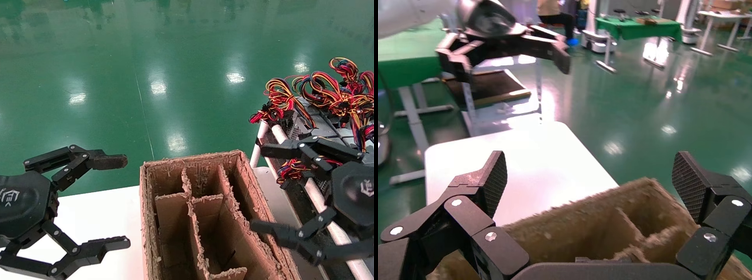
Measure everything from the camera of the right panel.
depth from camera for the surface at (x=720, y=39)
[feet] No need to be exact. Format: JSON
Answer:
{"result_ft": 18}
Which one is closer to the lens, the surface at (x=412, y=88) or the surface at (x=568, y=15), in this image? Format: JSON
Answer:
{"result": "surface at (x=412, y=88)"}
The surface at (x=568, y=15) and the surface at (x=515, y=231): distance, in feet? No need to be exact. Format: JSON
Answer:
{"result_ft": 16}
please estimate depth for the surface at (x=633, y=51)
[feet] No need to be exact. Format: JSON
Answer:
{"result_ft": 15}
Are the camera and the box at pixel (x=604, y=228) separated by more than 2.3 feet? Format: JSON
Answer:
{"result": false}
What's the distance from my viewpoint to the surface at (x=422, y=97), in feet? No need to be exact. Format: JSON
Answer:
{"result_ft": 8}
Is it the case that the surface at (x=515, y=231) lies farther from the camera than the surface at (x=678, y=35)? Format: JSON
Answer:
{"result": false}
